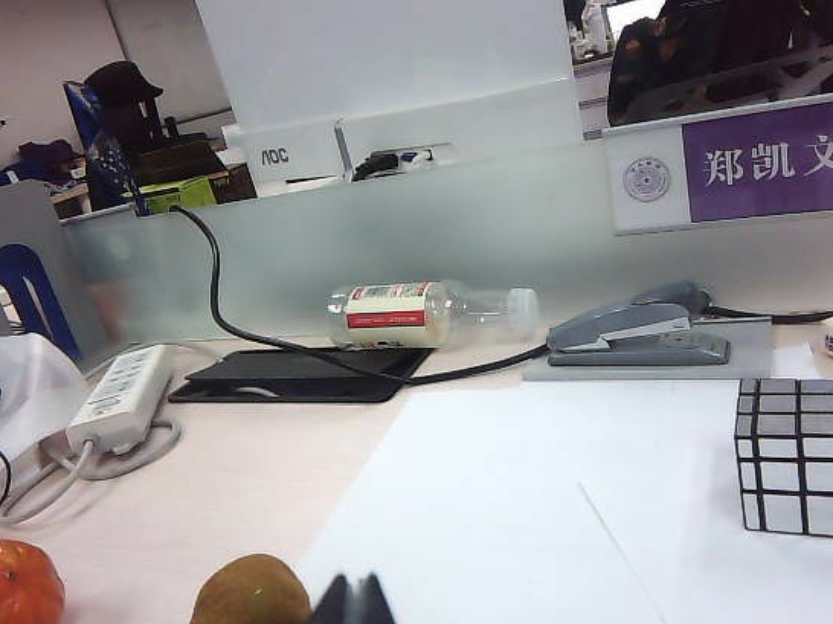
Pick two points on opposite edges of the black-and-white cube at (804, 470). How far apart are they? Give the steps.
Actual span ≈ 7.7 cm
Edge pixels: (804, 380), (804, 534)
Span in the image = 534 - 380 = 154 px
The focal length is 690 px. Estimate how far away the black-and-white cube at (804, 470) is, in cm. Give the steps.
Distance = focal length * actual span / span in the image = 690 * 7.7 / 154 = 34.5 cm
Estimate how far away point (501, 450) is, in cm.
48.4
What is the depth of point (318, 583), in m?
0.403
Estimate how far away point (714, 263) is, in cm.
57.4
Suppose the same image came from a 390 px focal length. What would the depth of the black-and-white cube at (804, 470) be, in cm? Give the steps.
Distance = focal length * actual span / span in the image = 390 * 7.7 / 154 = 19.5 cm
